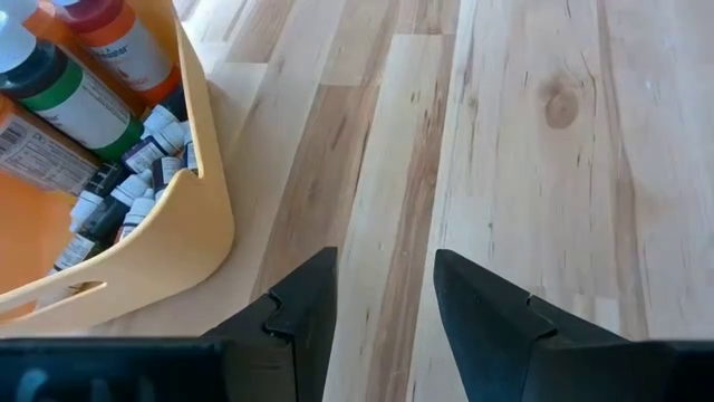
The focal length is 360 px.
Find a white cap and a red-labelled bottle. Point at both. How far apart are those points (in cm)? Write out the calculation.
White cap: at (20, 40), depth: about 17.3 cm
Red-labelled bottle: at (107, 27), depth: about 19.9 cm
Gap across the image: about 3.1 cm
Depth gap = 19.9 - 17.3 = 2.6 cm
Total distance = sqrt(gap across the image^2 + depth gap^2) = sqrt(3.1^2 + 2.6^2) = 4.0 cm
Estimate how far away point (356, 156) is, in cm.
22.0
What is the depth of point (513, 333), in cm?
6.4
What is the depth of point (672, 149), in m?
0.189
